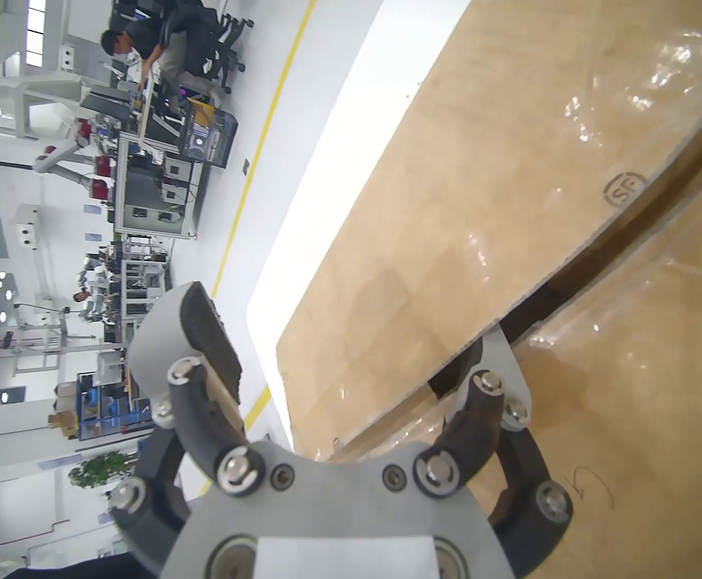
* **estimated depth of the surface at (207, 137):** 93.1 inches.
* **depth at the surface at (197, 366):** 3.4 inches.
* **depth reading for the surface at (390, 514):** 2.0 inches.
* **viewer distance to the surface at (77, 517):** 157.6 inches.
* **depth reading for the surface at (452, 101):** 5.1 inches.
